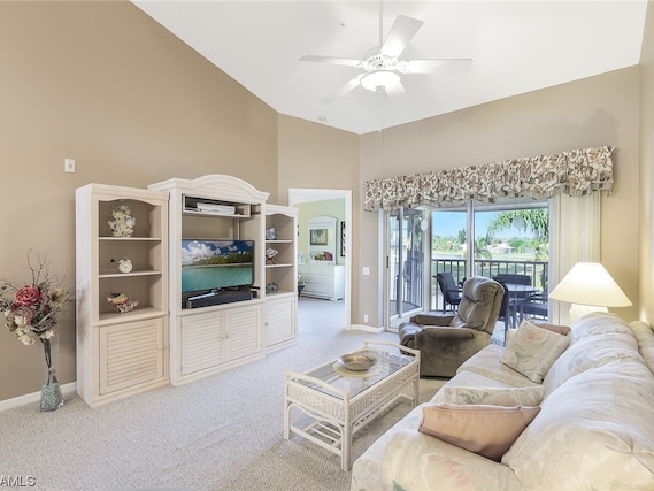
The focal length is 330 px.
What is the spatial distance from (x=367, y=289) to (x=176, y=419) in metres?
3.21

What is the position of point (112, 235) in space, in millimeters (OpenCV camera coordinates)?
(-2071, -99, 3203)

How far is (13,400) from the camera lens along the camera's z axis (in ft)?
8.98

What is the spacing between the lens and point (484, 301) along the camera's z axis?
3290mm

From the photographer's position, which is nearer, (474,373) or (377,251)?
(474,373)

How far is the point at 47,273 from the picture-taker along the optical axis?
9.51 ft

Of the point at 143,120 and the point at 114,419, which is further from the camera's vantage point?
the point at 143,120

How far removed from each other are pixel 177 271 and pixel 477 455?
2904 mm

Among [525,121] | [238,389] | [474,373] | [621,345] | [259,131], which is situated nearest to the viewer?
[621,345]

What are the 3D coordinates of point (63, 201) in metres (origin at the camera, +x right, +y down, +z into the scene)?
(-2.36, -0.39, 2.98)

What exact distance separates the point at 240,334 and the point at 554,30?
13.9 ft

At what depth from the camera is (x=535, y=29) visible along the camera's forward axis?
9.66ft

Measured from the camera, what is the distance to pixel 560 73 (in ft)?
11.4

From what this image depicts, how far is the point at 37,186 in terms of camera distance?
2.84m

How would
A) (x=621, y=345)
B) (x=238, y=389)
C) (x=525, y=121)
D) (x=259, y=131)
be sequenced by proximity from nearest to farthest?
1. (x=621, y=345)
2. (x=238, y=389)
3. (x=525, y=121)
4. (x=259, y=131)

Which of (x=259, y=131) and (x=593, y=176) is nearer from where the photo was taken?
(x=593, y=176)

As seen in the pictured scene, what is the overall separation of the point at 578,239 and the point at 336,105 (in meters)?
3.26

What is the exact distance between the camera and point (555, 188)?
3474mm

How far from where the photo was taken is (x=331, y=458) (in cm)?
212

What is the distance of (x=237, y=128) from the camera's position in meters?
4.41

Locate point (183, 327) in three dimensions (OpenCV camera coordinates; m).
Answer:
(-1.41, 0.80, 3.27)

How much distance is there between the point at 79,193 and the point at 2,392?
1.73 m

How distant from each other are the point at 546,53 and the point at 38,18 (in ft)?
15.1
